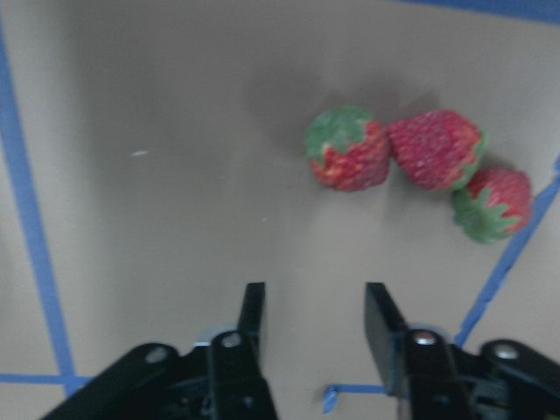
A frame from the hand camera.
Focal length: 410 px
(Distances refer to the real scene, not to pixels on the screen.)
Tell me how far it is between pixel (31, 23) and pixel (525, 47).
18.1 centimeters
Depth comparison between pixel (453, 377) and pixel (31, 23): which is farther?
pixel (31, 23)
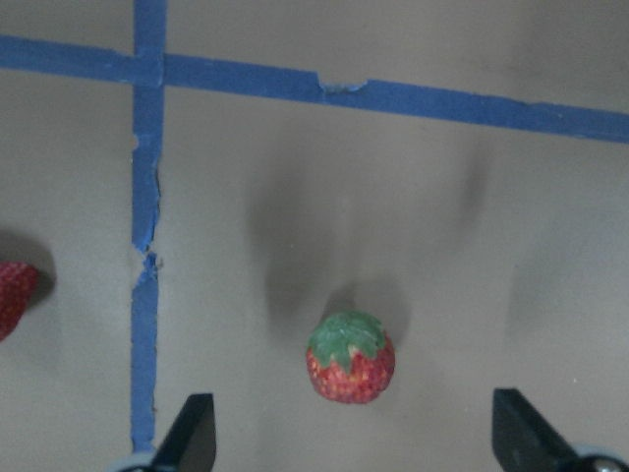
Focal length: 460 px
Tell me how far it is between pixel (490, 173) and pixel (166, 88).
11.4 centimeters
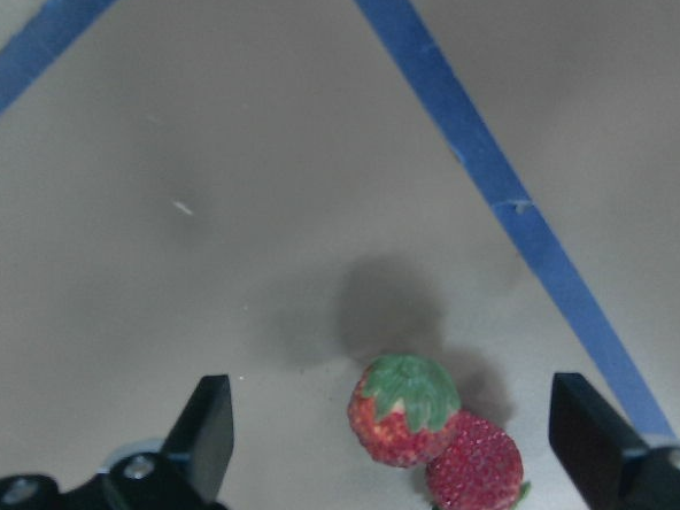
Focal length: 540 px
Tell me how far it is between pixel (654, 31) and pixel (151, 383).
17.6 centimeters
